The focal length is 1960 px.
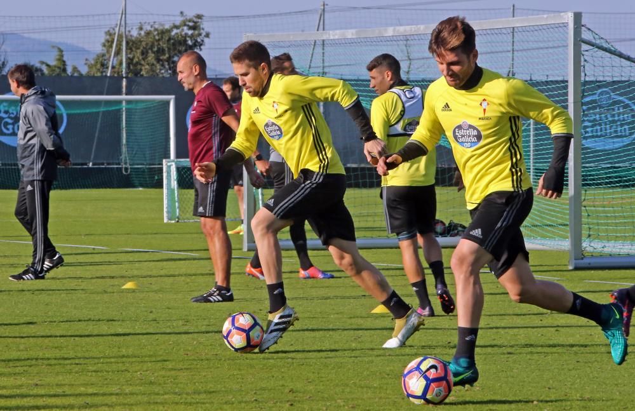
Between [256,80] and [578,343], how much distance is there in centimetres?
270

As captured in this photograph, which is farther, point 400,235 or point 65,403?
point 400,235

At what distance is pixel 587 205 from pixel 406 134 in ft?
54.5

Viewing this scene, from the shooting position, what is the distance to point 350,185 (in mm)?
47437

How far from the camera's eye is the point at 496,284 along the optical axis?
18812 mm

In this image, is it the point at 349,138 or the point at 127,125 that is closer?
the point at 349,138

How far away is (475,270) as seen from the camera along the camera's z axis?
9.98 metres

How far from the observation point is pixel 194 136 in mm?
16797

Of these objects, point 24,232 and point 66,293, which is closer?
point 66,293

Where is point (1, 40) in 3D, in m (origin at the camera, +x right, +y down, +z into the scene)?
(-10.05, -5.23, 62.22)

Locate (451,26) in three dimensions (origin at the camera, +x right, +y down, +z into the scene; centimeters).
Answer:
(70, -93, 1020)

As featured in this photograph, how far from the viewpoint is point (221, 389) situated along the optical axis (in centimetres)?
995

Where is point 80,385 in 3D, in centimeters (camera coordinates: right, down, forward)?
(-122, 93, 1007)

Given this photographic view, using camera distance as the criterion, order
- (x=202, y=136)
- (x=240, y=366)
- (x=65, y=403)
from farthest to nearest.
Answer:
(x=202, y=136) → (x=240, y=366) → (x=65, y=403)

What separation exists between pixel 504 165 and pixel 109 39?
60387mm

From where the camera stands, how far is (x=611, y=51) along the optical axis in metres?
23.5

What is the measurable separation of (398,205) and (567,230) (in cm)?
1707

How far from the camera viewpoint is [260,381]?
1035 centimetres

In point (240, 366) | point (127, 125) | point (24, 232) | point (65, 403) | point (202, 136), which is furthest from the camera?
point (127, 125)

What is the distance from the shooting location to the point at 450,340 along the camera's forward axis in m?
12.7

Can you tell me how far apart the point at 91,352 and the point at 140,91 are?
47035 mm

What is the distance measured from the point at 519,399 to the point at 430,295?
8001 millimetres

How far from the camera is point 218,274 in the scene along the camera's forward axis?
54.5ft
